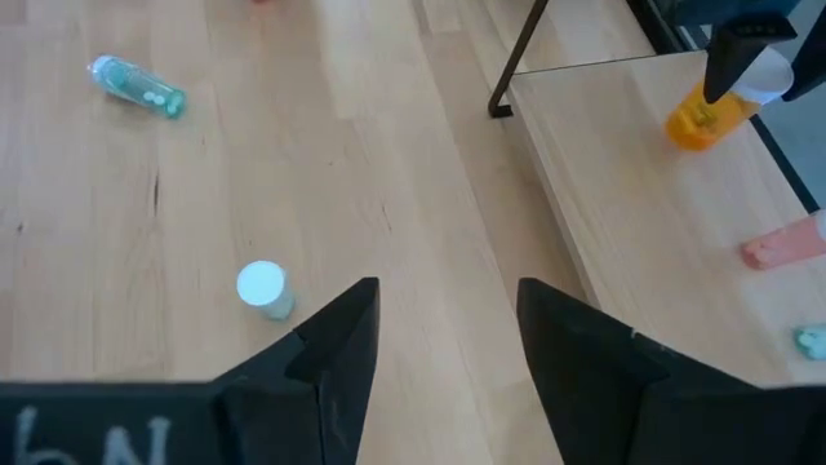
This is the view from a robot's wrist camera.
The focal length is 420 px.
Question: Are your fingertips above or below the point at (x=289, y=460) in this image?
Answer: above

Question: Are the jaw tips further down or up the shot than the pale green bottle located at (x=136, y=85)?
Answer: down

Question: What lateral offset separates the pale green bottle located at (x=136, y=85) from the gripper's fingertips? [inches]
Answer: left: 9.0 in

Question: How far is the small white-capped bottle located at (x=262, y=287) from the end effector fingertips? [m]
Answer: approx. 0.160 m

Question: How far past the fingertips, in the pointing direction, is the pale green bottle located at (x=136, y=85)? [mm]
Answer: approx. 248 mm

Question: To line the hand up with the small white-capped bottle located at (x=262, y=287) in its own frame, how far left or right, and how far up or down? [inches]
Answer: left: 3.8 in / down: 2.3 in

